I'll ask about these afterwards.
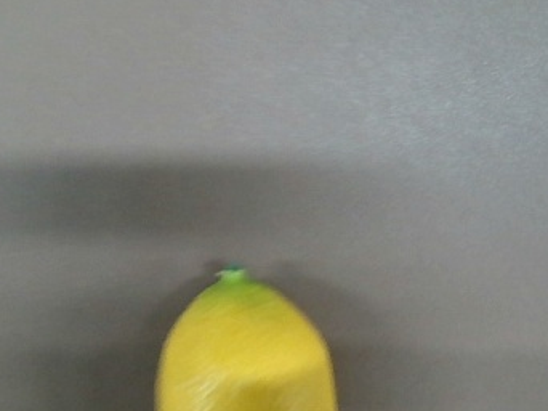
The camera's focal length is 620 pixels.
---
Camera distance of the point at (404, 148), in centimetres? It's roughly 24.4cm from the lens.
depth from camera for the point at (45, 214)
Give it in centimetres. Looks like 25.2cm.
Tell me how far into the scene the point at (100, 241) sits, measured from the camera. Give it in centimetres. 25.3cm or so.
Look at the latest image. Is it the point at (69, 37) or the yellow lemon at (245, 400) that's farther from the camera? The point at (69, 37), by depth.
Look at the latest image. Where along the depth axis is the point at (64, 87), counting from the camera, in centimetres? About 24.5cm.
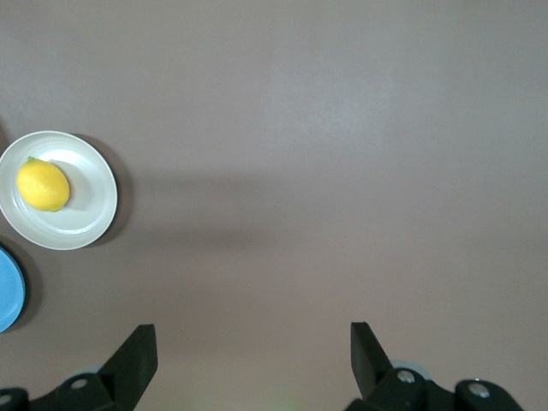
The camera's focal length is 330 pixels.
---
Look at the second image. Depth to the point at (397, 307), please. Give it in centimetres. The point at (397, 307) sits about 60.8cm away.
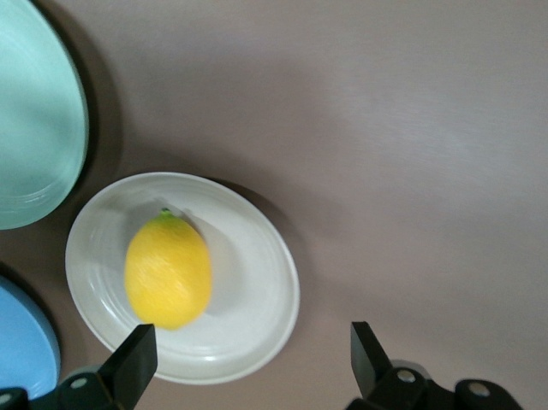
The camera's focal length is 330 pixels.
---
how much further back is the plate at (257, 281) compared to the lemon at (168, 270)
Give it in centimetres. Just about 4.5cm.
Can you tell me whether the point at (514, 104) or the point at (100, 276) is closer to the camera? I'd say the point at (514, 104).
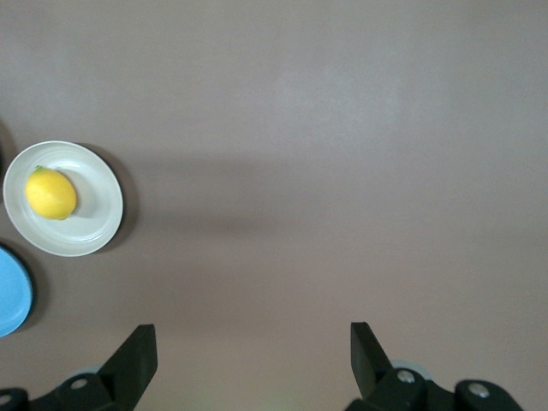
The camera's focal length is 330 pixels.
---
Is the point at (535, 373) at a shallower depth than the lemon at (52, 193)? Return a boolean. false
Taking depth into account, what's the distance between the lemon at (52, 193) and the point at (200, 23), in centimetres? About 35.2cm.
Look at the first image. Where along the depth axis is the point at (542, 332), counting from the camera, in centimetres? I'd estimate 25.2cm.
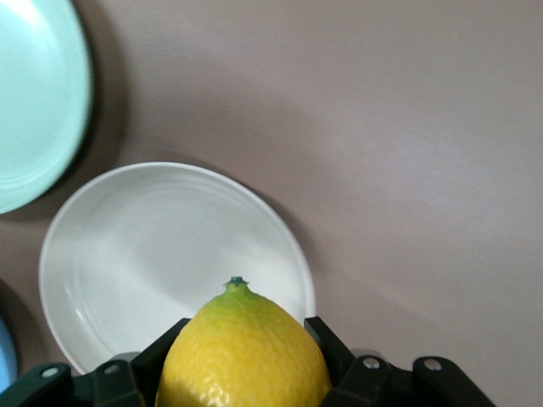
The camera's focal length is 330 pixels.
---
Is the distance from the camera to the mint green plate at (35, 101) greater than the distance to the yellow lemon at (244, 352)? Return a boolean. true
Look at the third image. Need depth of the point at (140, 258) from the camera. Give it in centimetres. I'd estimate 22.3cm.
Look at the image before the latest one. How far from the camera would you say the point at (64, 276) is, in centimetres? That's 61.2cm.
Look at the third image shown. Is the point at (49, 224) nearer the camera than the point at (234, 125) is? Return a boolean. false
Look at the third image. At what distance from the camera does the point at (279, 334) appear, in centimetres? It's 27.4cm away.
